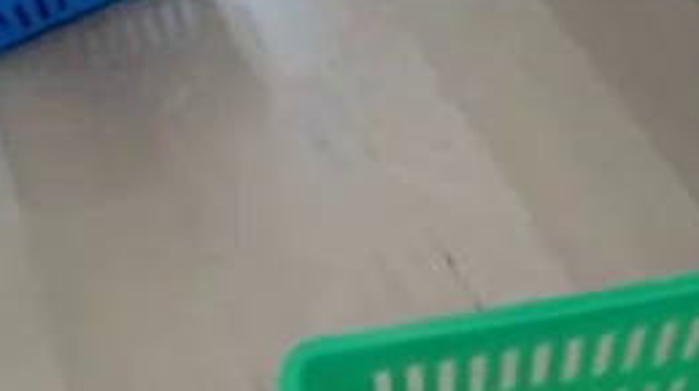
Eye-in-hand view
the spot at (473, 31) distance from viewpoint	30.6 centimetres
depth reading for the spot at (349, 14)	31.4 centimetres
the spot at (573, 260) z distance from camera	25.3 centimetres
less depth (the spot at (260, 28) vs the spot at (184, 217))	The spot at (184, 217)
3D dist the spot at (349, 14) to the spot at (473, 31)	4.3 centimetres
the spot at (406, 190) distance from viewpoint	27.0 centimetres
